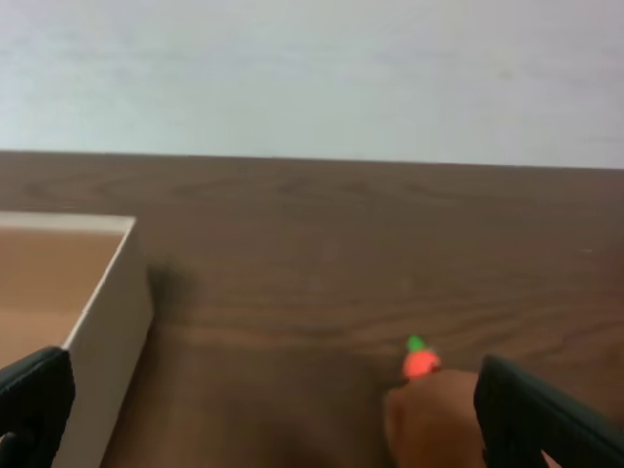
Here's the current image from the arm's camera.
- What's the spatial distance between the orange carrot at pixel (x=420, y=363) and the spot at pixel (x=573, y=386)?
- About 14.0 centimeters.
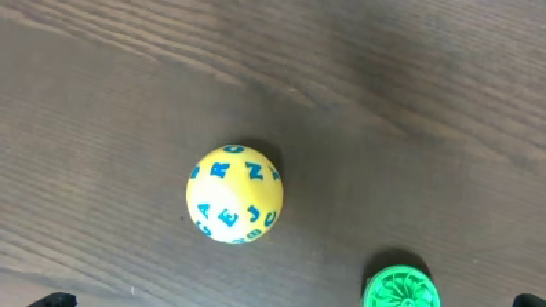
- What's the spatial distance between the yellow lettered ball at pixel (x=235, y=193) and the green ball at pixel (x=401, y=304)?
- About 13.4 centimeters.
